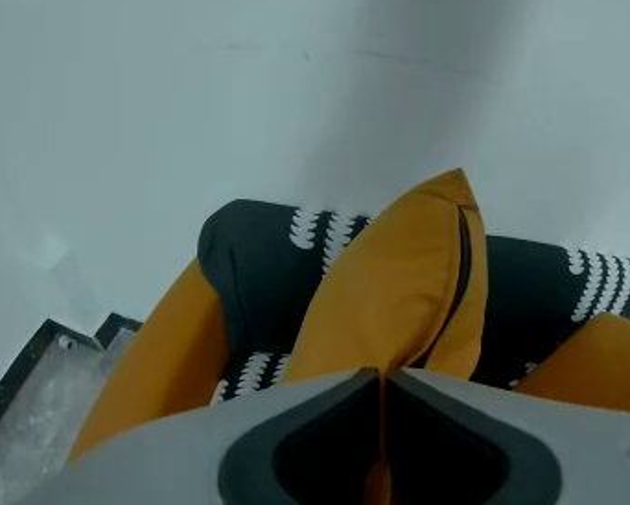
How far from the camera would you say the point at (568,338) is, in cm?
49.4 cm
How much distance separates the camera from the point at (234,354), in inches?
23.6 in
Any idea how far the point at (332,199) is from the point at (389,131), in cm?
16.4 cm
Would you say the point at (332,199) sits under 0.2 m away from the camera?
no
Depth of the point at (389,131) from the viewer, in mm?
428 mm
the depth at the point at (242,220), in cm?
52.9 cm
